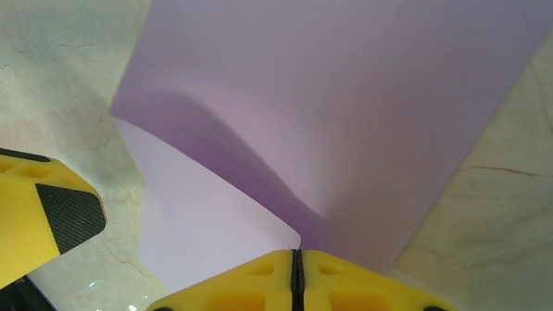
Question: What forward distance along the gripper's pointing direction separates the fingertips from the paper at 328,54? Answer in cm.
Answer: 1.3 centimeters.

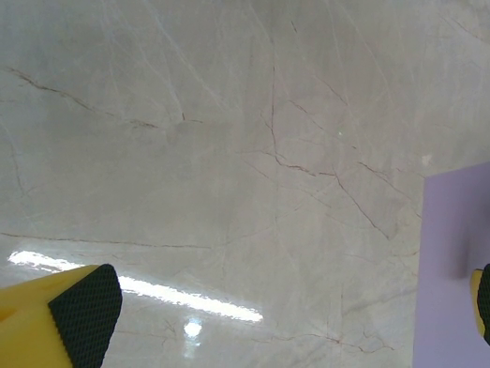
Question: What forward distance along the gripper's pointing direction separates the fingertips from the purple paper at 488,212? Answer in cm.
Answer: 14.6 centimeters.

